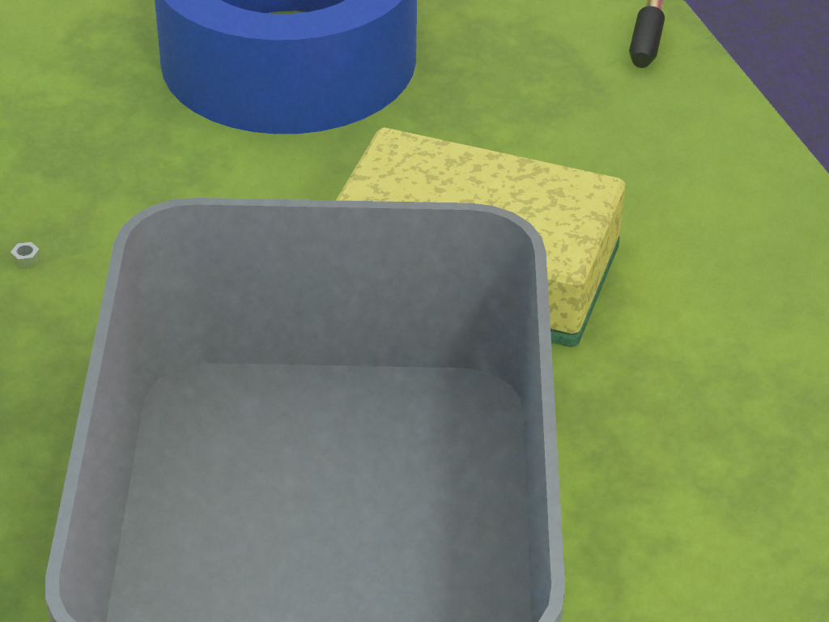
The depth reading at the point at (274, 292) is sixty-eight centimetres.
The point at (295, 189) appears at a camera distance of seventy-nine centimetres.
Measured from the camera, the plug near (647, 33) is eighty-five centimetres away.
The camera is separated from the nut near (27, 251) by seventy-five centimetres.
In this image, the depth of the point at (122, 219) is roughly seventy-seven centimetres.
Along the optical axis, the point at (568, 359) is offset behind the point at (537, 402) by eleven centimetres.
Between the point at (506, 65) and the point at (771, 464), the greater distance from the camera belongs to the point at (506, 65).
